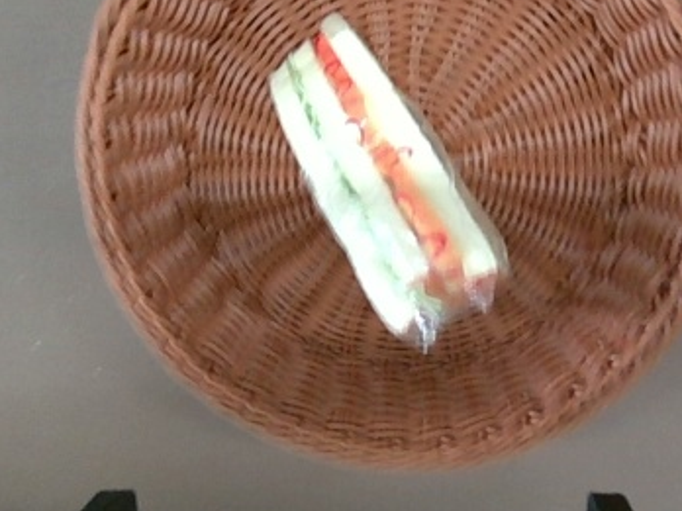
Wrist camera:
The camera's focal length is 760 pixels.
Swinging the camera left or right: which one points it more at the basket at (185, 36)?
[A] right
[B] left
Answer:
B
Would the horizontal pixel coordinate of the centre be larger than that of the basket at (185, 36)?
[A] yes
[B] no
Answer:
A
